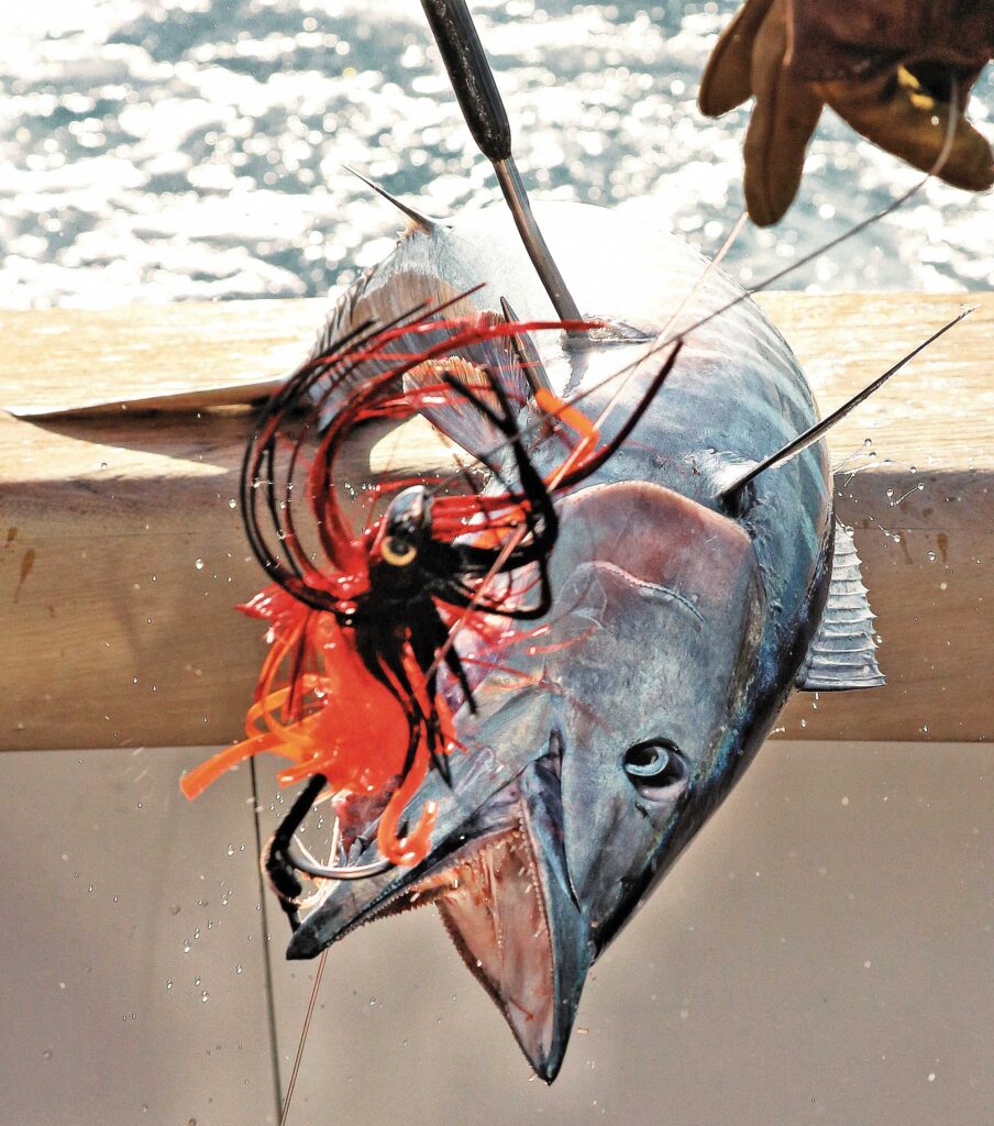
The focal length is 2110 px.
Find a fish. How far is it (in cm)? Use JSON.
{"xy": [618, 615], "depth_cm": 99.4}
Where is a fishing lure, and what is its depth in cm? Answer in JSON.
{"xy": [393, 569], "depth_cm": 88.7}
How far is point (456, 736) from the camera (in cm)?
95.3
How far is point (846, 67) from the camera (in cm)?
86.7
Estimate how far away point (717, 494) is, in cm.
106.1
